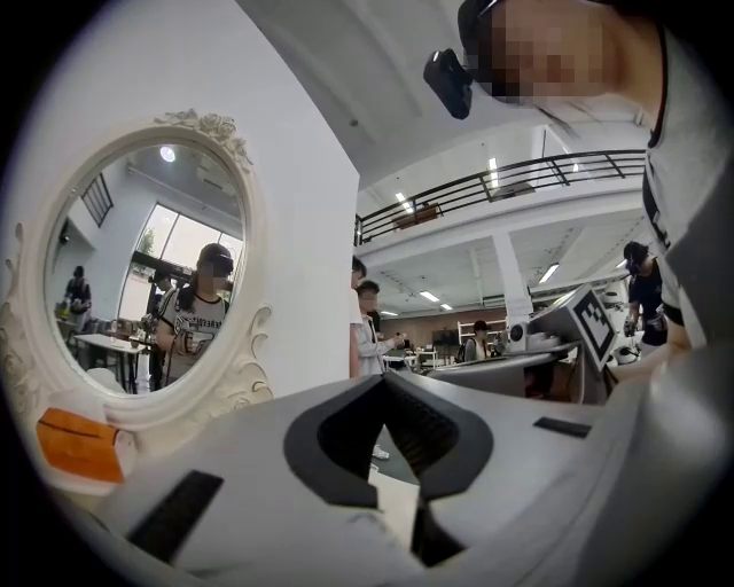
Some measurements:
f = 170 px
Operator: Measure the point at (336, 311) to the point at (305, 333), straight line. [meters] Leave out the unit.
Robot: 0.158
Operator: distance camera the point at (275, 335)
[meters] Leave out the unit.
Robot: 0.409
Operator: How far is the point at (427, 390) located from the point at (242, 346)? [meters] Leave out the unit.
Robot: 0.374
Operator: is the camera less than 0.15 metres away from the point at (427, 390)
Robot: Yes.
